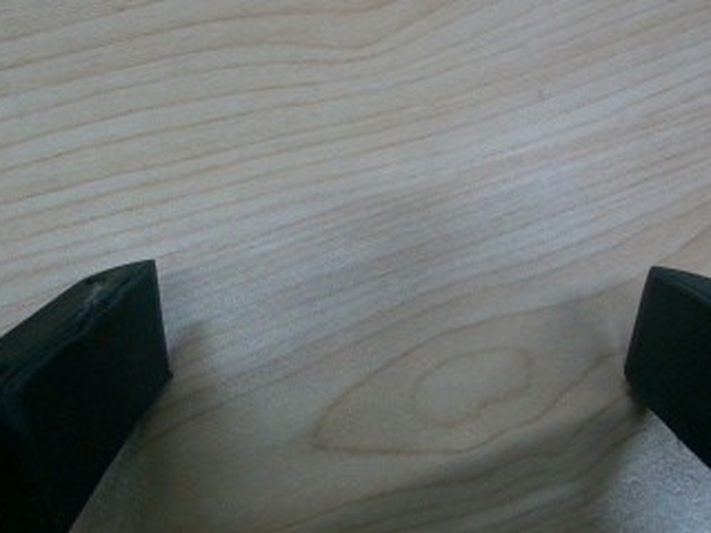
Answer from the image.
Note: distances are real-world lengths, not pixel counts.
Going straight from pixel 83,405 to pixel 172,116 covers 3.2 inches.
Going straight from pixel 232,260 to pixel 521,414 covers 2.6 inches.
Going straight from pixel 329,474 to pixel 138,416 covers 1.4 inches.
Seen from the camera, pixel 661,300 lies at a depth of 3.1 inches.
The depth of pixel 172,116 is 4.8 inches.
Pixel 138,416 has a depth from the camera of 3.0 inches.
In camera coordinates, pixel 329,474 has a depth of 3.5 inches.
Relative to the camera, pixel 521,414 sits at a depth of 3.7 inches.
